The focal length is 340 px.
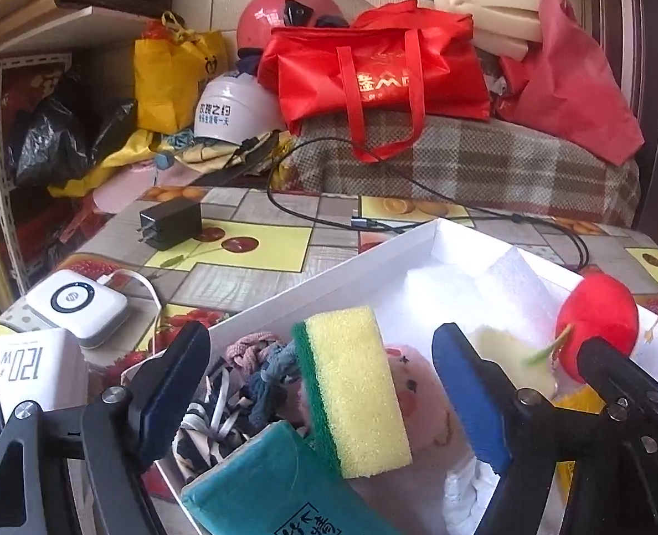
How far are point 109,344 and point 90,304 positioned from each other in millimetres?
38

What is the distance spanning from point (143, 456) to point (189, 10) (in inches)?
41.20

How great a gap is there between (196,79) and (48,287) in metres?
0.585

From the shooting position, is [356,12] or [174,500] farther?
[356,12]

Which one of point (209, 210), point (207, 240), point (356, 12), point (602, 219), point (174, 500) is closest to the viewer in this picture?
point (174, 500)

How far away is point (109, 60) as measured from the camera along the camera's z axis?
721mm

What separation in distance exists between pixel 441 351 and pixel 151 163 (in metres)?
0.700

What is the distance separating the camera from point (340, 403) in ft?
0.331

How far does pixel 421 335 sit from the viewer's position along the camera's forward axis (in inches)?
9.23

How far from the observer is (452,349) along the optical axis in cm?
10.1

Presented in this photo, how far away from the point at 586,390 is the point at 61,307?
1.179ft

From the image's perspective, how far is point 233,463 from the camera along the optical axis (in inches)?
3.81

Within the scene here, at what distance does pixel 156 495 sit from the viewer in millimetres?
123

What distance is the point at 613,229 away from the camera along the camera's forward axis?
0.439 metres

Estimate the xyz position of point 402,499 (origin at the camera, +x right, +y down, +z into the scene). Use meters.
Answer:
(0.035, 0.110, 0.131)

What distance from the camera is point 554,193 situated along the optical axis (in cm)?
52.1

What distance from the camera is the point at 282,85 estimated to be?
51.7cm

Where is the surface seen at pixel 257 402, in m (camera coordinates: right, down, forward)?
(-0.031, 0.060, 0.140)

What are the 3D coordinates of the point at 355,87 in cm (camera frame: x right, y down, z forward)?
(4.4, -28.1, 48.3)

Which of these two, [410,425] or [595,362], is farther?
[410,425]

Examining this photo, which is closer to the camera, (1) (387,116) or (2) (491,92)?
(1) (387,116)

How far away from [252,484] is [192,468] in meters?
0.038

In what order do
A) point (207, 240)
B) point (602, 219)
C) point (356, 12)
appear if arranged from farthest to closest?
1. point (356, 12)
2. point (602, 219)
3. point (207, 240)
